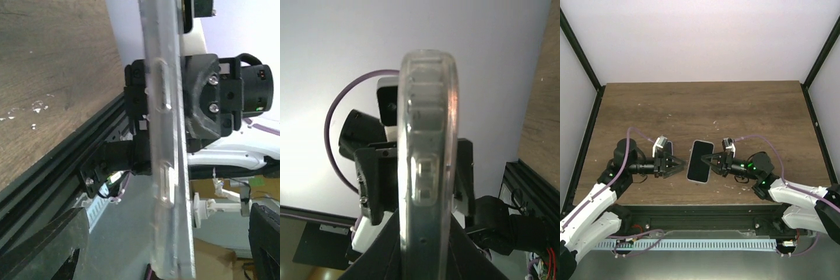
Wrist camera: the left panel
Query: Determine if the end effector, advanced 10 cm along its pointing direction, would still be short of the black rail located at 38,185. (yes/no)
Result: yes
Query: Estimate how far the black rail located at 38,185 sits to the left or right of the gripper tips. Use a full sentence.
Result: Measured sideways from the fingers, the position of the black rail located at 38,185 is 18.3 cm to the left.
